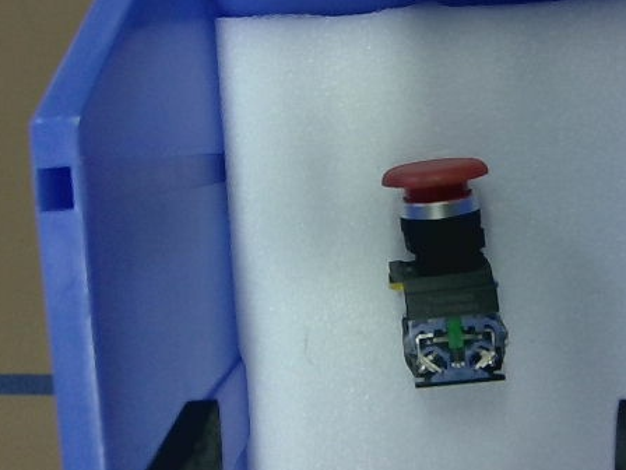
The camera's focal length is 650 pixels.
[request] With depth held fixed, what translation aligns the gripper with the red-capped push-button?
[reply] 0.6 cm to the right and 5.0 cm up.
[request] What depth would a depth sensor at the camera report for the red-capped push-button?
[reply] 22.0 cm.
